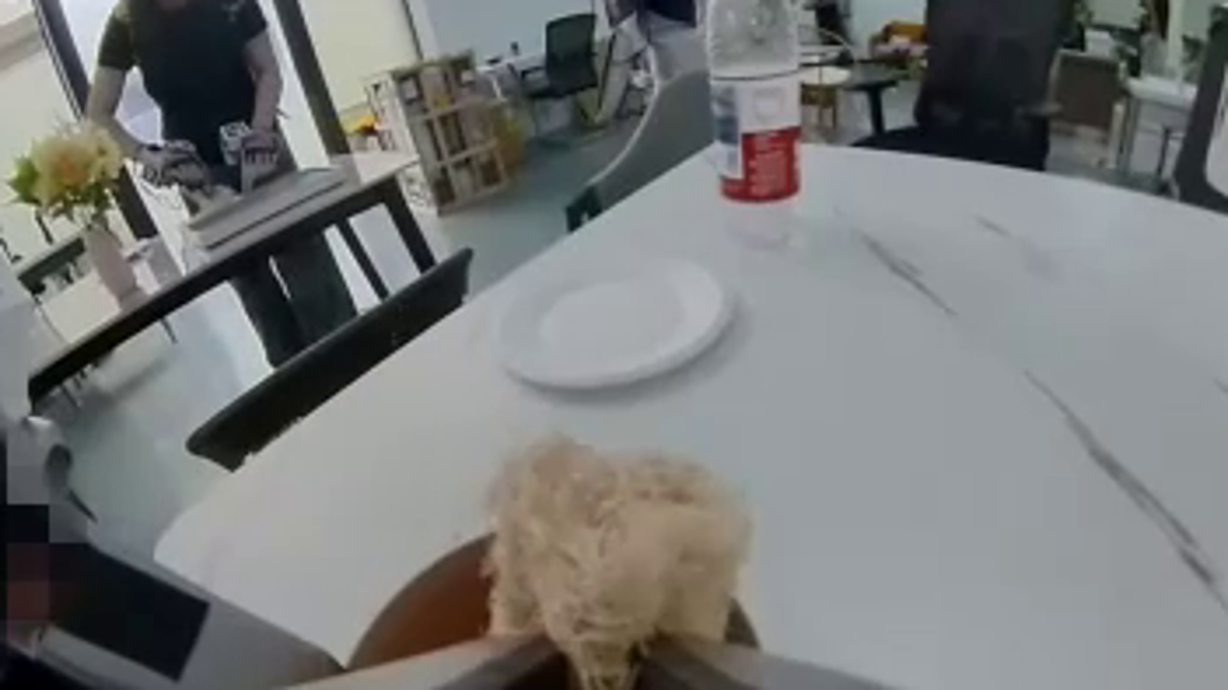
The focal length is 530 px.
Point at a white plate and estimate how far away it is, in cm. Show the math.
Pixel: (596, 327)
Edges: (497, 334), (727, 313)
Apparent size = √((727 - 497)² + (334 - 313)²) = 231 px
True size ≈ 14.4 cm
Depth = focal length · true size / apparent size = 530 · 14.4 / 231 = 33.0 cm
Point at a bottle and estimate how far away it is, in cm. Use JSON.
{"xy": [753, 15], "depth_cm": 29.3}
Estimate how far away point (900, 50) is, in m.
5.389
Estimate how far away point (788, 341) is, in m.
0.290
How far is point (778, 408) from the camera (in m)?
0.252
